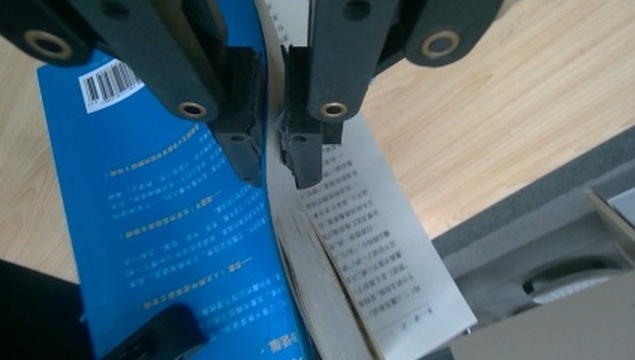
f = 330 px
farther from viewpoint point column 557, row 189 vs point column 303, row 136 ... point column 557, row 189
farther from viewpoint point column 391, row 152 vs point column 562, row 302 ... point column 562, row 302
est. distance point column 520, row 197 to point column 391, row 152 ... 3.9 feet
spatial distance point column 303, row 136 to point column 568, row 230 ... 5.9 feet
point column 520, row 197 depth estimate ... 4.3 feet
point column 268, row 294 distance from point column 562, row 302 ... 4.8 feet
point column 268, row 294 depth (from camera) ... 0.5 feet
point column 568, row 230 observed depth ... 4.8 feet
